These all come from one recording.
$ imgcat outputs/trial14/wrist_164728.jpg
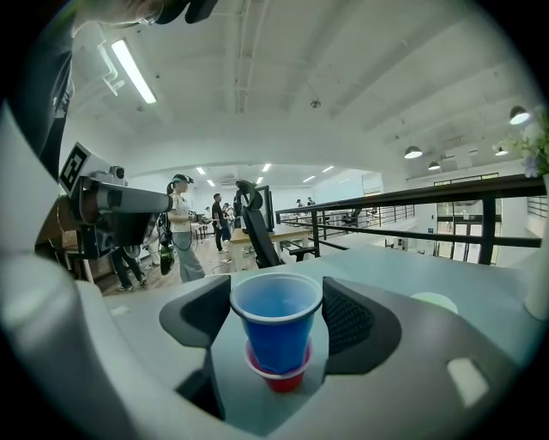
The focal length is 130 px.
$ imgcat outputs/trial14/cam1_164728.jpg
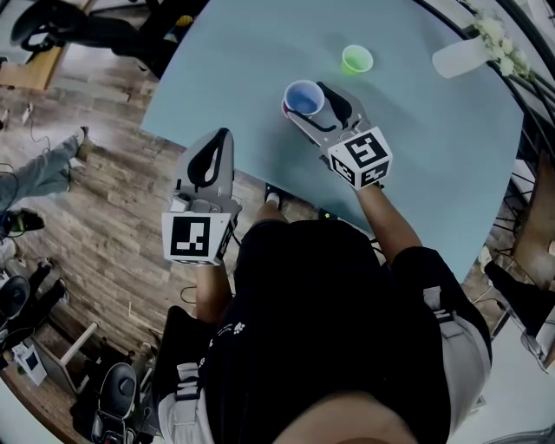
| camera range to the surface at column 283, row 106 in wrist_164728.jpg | 2.7m. |
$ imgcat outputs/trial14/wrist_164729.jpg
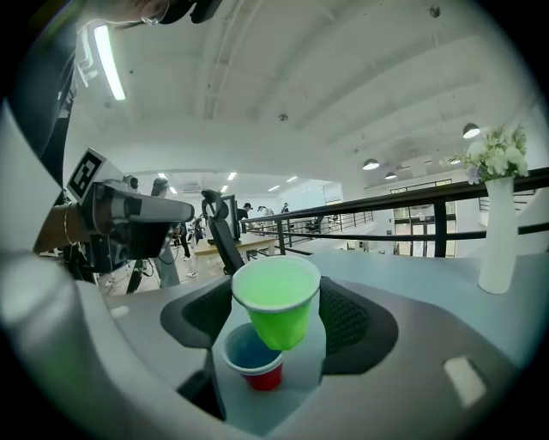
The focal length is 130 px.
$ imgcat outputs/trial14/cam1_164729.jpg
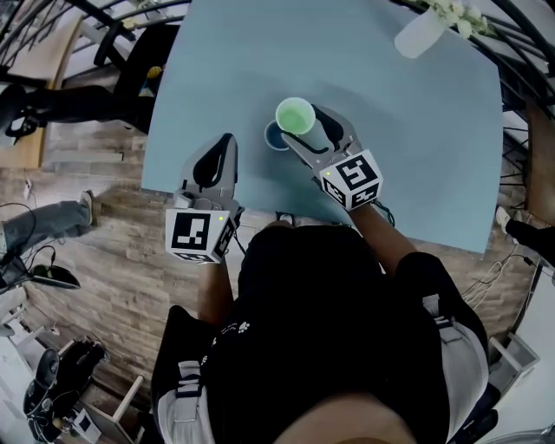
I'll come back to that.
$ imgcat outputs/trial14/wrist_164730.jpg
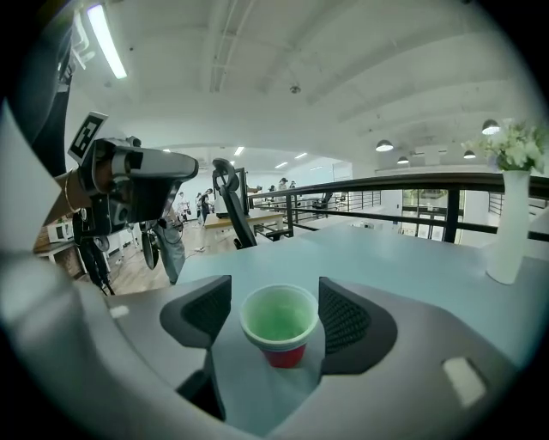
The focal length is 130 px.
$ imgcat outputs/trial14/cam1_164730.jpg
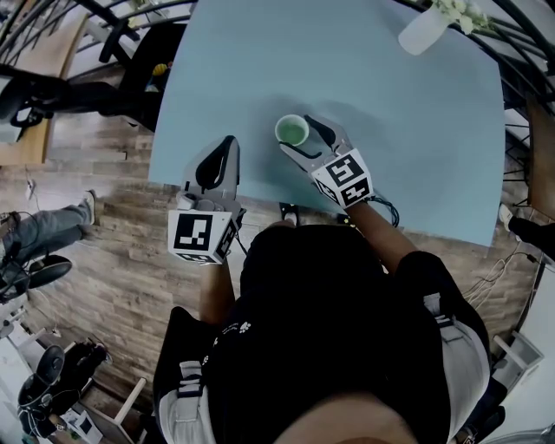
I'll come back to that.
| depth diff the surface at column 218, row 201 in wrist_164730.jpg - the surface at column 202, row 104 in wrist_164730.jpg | -0.7m. |
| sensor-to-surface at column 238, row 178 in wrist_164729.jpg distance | 5.2m. |
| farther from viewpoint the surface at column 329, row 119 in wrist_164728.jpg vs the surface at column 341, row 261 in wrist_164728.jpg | The surface at column 329, row 119 in wrist_164728.jpg. |
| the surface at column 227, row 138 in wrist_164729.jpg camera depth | 2.7m. |
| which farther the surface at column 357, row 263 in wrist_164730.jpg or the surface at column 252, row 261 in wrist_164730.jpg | The surface at column 252, row 261 in wrist_164730.jpg. |
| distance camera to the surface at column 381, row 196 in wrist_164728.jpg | 0.6m. |
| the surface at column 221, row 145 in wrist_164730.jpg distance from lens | 2.5m. |
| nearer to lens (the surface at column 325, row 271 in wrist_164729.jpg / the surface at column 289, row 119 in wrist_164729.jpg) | The surface at column 325, row 271 in wrist_164729.jpg. |
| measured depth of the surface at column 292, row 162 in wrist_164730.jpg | 5.4m. |
